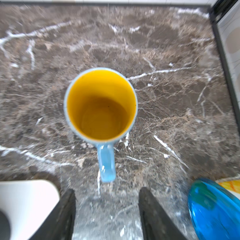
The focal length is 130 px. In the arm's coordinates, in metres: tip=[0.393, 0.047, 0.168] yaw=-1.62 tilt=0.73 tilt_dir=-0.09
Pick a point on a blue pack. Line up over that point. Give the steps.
Blue pack: pixel (223, 212)
Spot straight below the gripper: (104, 180)
Offset right in the picture ≈ 0.160 m
Offset up in the picture ≈ -0.042 m
Picture right, in the arm's axes = (cos(yaw), sin(yaw)) = (cos(-1.62), sin(-1.62)) = (-0.049, -0.999)
Picture up, in the arm's axes = (-sin(yaw), cos(yaw)) = (0.999, -0.049)
Move = offset right · picture right + offset up · picture up = 0.160 · (-0.049, -0.999) + (-0.042) · (0.999, -0.049) = (-0.050, -0.158) m
Goal = tip + move = (0.393, 0.047) + (-0.050, -0.158) = (0.343, -0.111) m
Distance to move = √((-0.050)² + (-0.158)²) = 0.166 m
Lined up before moving (within 0.02 m)? 0.166 ≥ 0.02, so no
